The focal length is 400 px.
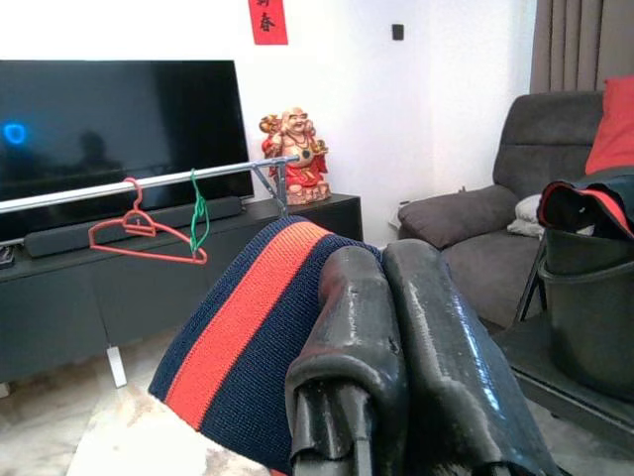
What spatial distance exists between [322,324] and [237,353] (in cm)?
4.6

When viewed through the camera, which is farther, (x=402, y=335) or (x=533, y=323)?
(x=533, y=323)

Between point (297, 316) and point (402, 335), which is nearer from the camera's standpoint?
point (402, 335)

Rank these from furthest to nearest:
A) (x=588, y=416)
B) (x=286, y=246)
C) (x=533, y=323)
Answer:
(x=533, y=323) > (x=588, y=416) > (x=286, y=246)

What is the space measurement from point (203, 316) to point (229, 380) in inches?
0.74

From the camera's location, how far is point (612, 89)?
3.873ft

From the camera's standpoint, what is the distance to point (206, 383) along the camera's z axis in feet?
0.326

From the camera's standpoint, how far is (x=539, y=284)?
95.1 cm

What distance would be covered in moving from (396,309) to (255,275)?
4.4 cm

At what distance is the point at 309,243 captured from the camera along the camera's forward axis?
0.106 meters

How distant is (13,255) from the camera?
47.34 inches

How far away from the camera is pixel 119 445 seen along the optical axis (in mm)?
1101

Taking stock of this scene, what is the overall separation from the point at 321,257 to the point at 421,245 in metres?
0.025

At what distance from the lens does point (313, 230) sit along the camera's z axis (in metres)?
0.110

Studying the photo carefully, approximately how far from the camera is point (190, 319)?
10.9 cm

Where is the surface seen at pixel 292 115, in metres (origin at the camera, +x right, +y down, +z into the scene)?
(-0.102, -0.460, 1.568)

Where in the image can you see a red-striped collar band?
(238, 317)

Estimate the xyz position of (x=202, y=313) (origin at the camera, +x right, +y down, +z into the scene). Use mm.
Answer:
(-31, 22, 108)
